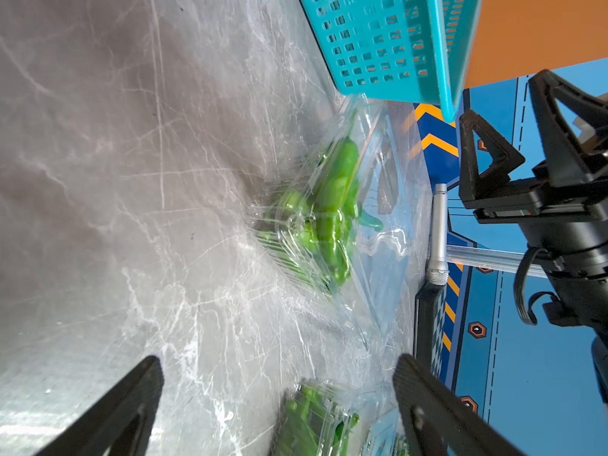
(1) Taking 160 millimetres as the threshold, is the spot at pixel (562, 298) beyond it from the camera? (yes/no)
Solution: Yes.
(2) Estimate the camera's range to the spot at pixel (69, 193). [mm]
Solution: Close to 105 millimetres.
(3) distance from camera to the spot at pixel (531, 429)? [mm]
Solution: Depth: 646 millimetres.
